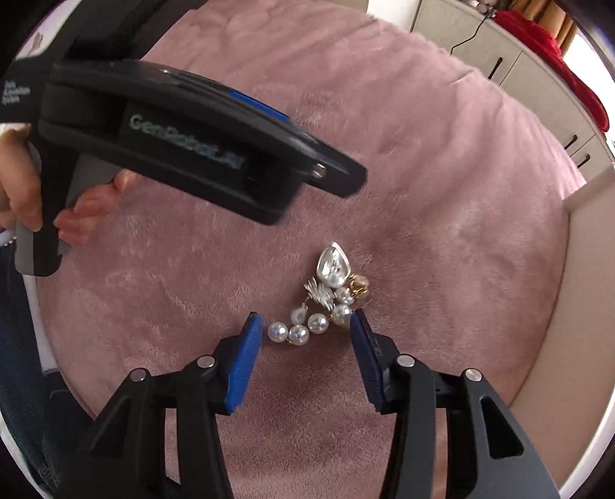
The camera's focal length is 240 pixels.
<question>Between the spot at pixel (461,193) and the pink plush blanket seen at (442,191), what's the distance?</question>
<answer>Somewhere around 2 cm.</answer>
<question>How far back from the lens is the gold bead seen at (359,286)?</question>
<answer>Approximately 15 cm.</answer>
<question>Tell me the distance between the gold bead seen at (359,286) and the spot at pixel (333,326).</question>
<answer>3 cm</answer>
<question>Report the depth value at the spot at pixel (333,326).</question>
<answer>14 cm.</answer>
